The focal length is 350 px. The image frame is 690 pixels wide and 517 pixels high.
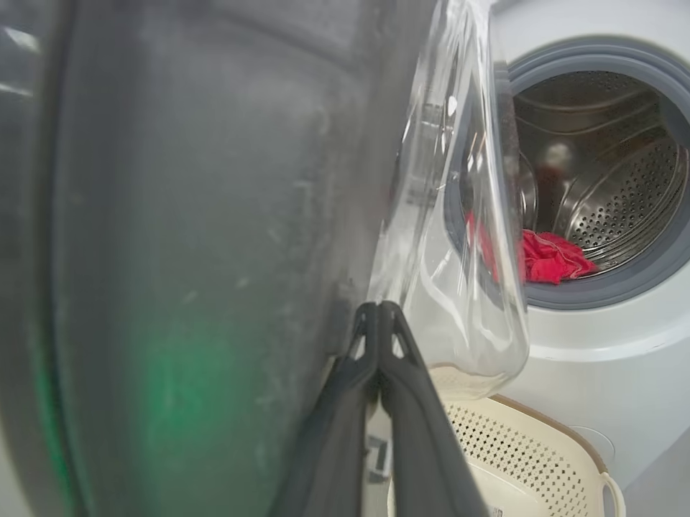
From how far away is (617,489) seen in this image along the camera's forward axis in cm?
42.2

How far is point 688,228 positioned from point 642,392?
0.792 feet

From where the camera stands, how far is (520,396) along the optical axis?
557mm

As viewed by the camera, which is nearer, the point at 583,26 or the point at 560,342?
the point at 583,26

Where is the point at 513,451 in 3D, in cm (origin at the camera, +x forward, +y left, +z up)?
(56.1, -29.1, -33.7)

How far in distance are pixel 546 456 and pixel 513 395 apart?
11.1 cm

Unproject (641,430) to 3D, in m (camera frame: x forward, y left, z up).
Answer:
(0.454, -0.442, -0.258)

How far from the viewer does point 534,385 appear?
53.5 centimetres

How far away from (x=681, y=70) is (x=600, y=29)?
0.302ft

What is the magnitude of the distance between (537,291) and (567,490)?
33.5cm

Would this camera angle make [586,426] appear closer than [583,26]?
No

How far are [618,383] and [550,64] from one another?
17.52 inches

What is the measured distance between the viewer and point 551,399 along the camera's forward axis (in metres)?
0.53

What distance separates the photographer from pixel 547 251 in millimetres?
526

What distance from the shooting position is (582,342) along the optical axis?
484 mm

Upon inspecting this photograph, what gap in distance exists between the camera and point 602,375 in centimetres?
46.6

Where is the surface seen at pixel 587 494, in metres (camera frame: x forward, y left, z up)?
(0.469, -0.368, -0.362)

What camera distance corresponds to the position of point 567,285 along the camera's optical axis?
50.1cm

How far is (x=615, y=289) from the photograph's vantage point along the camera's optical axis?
438 mm
